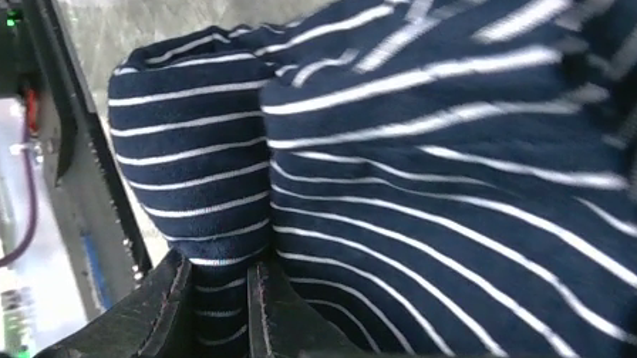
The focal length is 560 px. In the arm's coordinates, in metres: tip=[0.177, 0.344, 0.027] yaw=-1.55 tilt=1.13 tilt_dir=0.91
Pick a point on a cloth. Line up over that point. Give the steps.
Cloth: at (454, 148)
Spot straight below the gripper: (279, 239)
Offset right in the picture ≈ 0.074 m
Offset up in the picture ≈ 0.041 m
Picture right, in the arm's axes = (cos(yaw), sin(yaw)) = (cos(-1.55), sin(-1.55)) = (0.021, -1.000)
Picture up, in the arm's axes = (-sin(yaw), cos(yaw)) = (1.000, 0.021)
Move = offset right * picture right + offset up * picture up = 0.074 * (0.021, -1.000) + 0.041 * (1.000, 0.021) = (0.043, -0.073) m
Target = tip + move = (0.177, 0.344) + (0.043, -0.073) = (0.220, 0.271) m
Distance to move = sqrt(0.043^2 + (-0.073)^2) = 0.085 m
Lined up already (within 0.02 m)? 0.085 >= 0.02, so no
